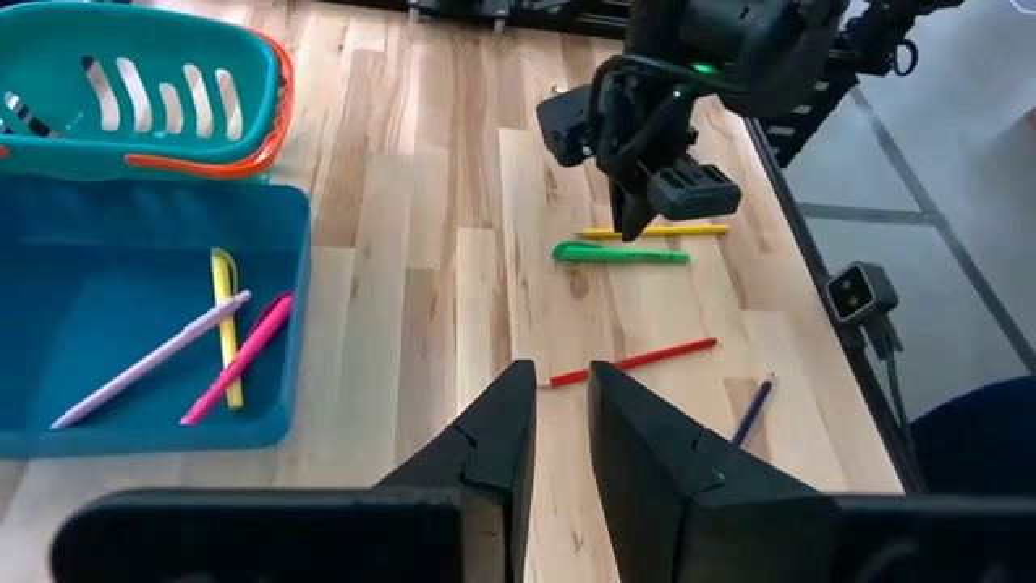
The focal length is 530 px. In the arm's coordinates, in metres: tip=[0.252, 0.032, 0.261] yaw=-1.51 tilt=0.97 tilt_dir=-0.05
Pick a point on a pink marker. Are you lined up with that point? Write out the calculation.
Pink marker: pixel (271, 321)
Where the gripper would land, going straight down: (470, 572)
Error right in the image ≈ -0.160 m
Error up in the image ≈ 0.164 m
Image right, in the arm's axes = (cos(yaw), sin(yaw)) = (cos(-1.51), sin(-1.51)) = (0.061, -0.998)
Image up, in the arm's axes = (-sin(yaw), cos(yaw)) = (0.998, 0.061)
Move = error right × image right + error up × image up = -0.160 × (0.061, -0.998) + 0.164 × (0.998, 0.061) = (0.154, 0.170) m
Target = tip + move = (0.252, 0.032) + (0.154, 0.170) = (0.406, 0.202) m
Length of the move = √(0.154² + 0.170²) = 0.229 m
Lined up (within 0.02 m)? 0.229 ≥ 0.02, so no
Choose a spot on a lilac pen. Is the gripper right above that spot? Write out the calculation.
Lilac pen: pixel (220, 313)
Where the gripper would land, going straight down: (470, 572)
Error right in the image ≈ -0.193 m
Error up in the image ≈ 0.161 m
Image right, in the arm's axes = (cos(yaw), sin(yaw)) = (cos(-1.51), sin(-1.51)) = (0.061, -0.998)
Image up, in the arm's axes = (-sin(yaw), cos(yaw)) = (0.998, 0.061)
Move = error right × image right + error up × image up = -0.193 × (0.061, -0.998) + 0.161 × (0.998, 0.061) = (0.149, 0.202) m
Target = tip + move = (0.252, 0.032) + (0.149, 0.202) = (0.401, 0.234) m
Length of the move = √(0.149² + 0.202²) = 0.251 m
Lined up (within 0.02 m)? 0.251 ≥ 0.02, so no
